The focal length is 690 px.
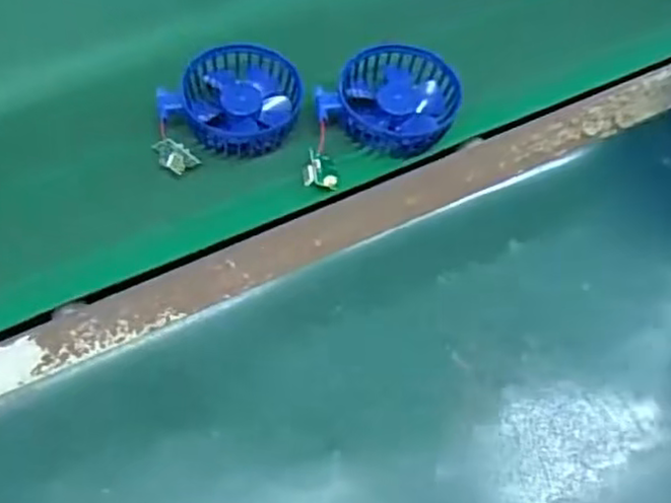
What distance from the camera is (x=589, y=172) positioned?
55.1 centimetres

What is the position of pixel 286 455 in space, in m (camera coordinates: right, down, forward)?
(-0.029, 0.123, 0.398)

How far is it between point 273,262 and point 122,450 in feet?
0.533

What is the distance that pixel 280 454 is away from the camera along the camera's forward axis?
397mm

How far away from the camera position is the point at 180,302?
44.0 centimetres

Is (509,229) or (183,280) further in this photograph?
(509,229)

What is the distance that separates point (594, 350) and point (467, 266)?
97mm

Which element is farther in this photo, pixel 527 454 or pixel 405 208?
pixel 405 208

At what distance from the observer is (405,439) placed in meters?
0.415

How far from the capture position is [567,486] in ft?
1.366

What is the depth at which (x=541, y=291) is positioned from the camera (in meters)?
0.492

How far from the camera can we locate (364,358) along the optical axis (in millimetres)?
439

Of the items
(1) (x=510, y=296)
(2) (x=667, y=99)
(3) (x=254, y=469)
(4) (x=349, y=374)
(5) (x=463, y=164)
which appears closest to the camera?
(3) (x=254, y=469)

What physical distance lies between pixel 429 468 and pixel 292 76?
306 mm

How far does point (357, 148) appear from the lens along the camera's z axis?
537mm

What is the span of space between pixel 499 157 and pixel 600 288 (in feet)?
0.391

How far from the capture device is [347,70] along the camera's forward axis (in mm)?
552

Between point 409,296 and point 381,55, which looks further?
point 381,55

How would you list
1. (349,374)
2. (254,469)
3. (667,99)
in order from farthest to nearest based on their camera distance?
(667,99), (349,374), (254,469)

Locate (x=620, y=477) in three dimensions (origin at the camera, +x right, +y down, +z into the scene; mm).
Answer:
(168, 137, 423)

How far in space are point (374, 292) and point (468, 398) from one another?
9.2 centimetres

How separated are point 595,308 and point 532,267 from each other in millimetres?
49

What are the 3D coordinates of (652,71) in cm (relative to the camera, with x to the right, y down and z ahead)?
(24.6, -13.7, 61.4)
